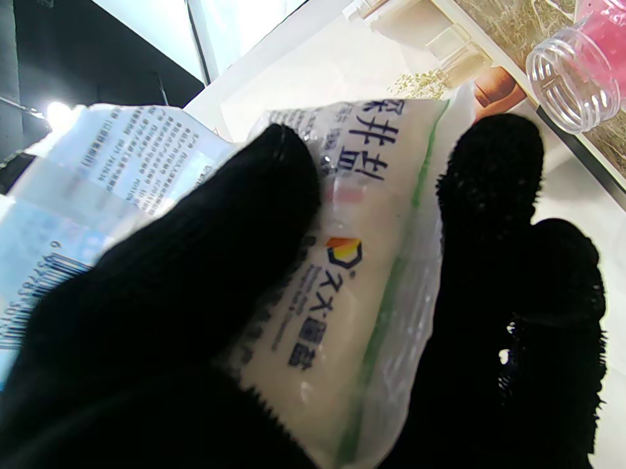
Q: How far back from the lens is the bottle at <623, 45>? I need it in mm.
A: Approx. 137 mm.
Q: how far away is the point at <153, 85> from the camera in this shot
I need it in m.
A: Approx. 3.173 m.
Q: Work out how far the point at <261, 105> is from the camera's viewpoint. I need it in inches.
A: Approx. 40.0 in.
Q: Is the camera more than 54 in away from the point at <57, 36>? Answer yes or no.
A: Yes.
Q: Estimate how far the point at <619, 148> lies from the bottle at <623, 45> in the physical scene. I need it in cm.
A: Approx. 37.5 cm.
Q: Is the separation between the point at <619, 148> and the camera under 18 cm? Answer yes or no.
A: No.
